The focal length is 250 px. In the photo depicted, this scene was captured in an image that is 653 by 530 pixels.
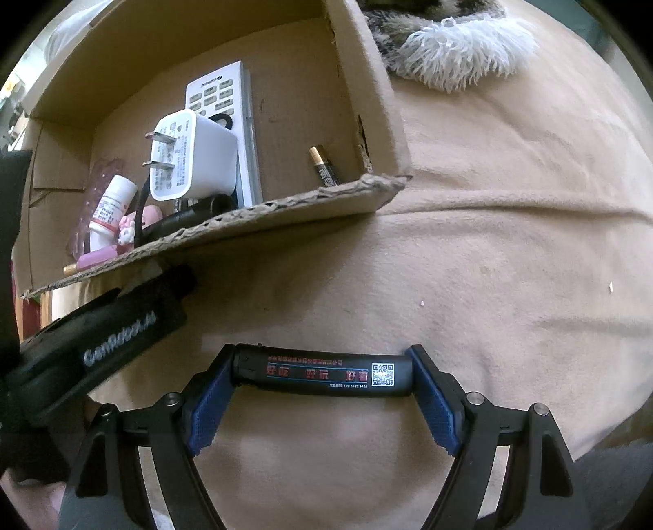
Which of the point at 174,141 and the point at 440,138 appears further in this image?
the point at 440,138

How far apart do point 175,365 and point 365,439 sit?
124mm

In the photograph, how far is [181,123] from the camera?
0.275 ft

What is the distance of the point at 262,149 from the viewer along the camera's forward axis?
5.36 inches

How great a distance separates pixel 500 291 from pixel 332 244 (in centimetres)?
9.4

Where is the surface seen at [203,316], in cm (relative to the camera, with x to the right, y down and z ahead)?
(-7.3, 2.0, 13.8)

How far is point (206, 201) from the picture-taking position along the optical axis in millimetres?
115

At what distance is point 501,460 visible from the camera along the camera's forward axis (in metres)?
0.09

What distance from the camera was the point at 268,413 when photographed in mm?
122

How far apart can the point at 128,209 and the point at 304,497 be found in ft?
0.82

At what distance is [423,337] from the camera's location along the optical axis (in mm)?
114

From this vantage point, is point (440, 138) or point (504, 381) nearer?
point (504, 381)

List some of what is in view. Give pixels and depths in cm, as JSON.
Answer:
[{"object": "tan blanket", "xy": [509, 265], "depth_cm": 10.9}, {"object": "battery", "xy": [325, 167], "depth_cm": 12.2}]

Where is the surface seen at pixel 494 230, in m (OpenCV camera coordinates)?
(0.093, -0.029, 0.113)

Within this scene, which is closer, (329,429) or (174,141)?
(174,141)

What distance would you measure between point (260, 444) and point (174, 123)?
174mm

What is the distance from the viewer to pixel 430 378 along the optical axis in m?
0.08

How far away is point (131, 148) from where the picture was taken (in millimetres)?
151
